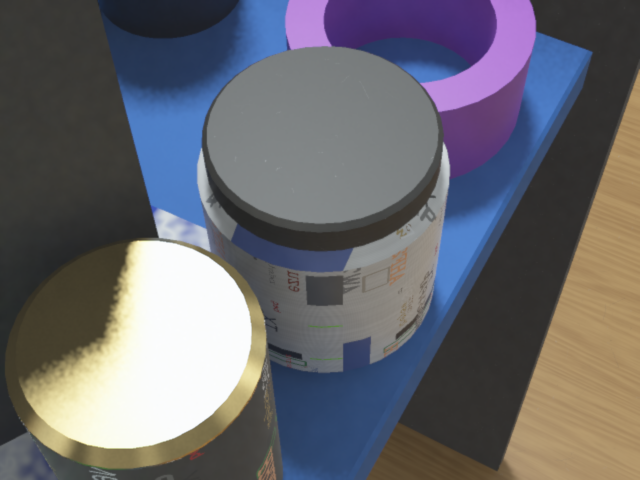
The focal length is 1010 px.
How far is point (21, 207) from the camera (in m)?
0.29
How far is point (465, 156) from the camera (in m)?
0.44
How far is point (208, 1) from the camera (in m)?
0.49
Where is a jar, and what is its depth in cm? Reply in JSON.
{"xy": [327, 201], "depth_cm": 32.3}
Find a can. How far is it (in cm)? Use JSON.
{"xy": [146, 367], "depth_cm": 27.8}
